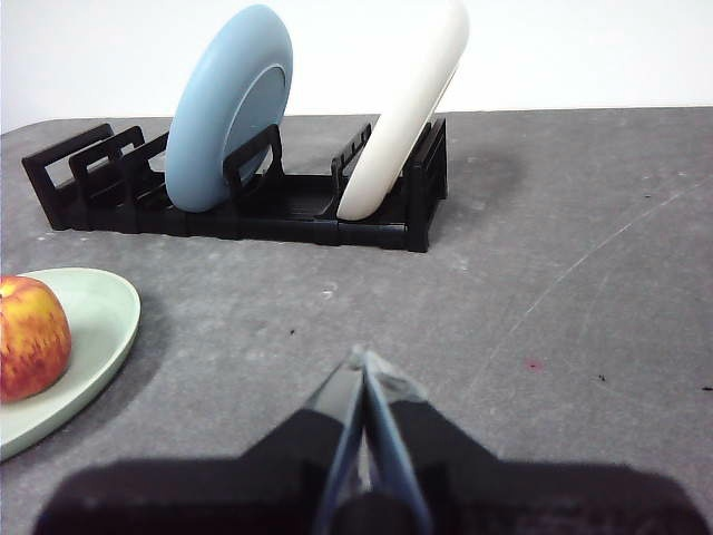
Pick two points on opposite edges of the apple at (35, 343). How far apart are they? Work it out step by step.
Actual size ≈ 6.8 cm
Edges: (35, 280), (35, 392)
Size in pixels = 392 − 280 = 112 px
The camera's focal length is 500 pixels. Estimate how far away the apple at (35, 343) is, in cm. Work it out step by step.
Depth = focal length × actual size / size in pixels = 500 × 6.8 / 112 = 30.4 cm
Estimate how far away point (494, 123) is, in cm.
68.3
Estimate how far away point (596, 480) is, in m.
0.056
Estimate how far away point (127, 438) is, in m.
0.284
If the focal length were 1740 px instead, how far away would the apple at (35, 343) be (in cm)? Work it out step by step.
Depth = focal length × actual size / size in pixels = 1740 × 6.8 / 112 = 105.6 cm
